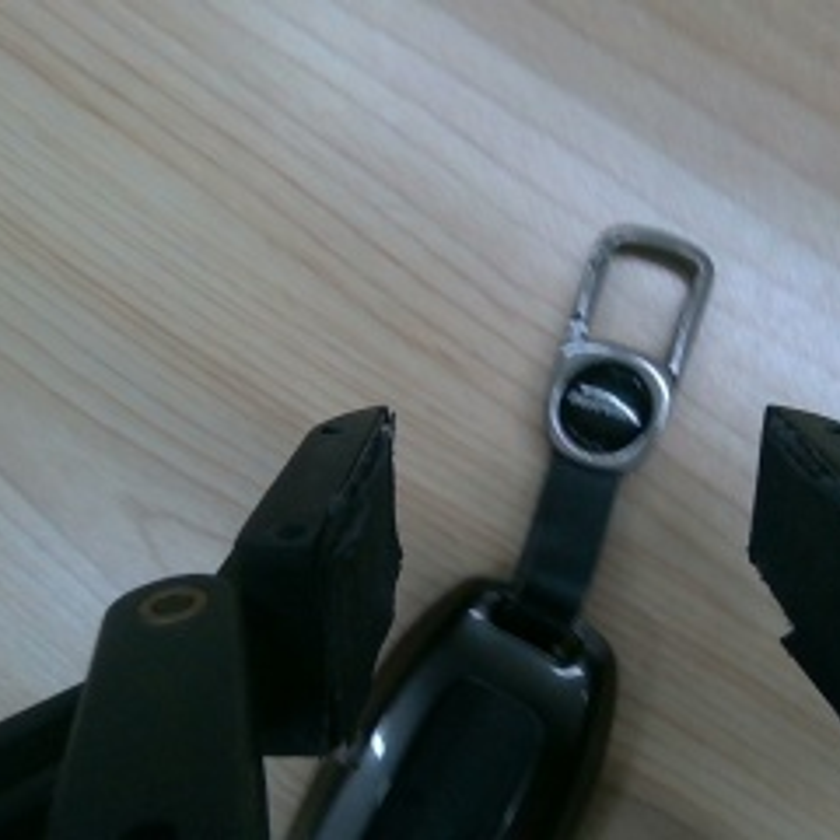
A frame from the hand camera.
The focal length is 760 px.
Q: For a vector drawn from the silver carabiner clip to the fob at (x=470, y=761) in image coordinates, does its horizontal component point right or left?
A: Left
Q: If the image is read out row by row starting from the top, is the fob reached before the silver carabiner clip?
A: No
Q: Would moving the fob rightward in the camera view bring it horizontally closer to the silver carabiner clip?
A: Yes
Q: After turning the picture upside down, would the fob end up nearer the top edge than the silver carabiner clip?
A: Yes
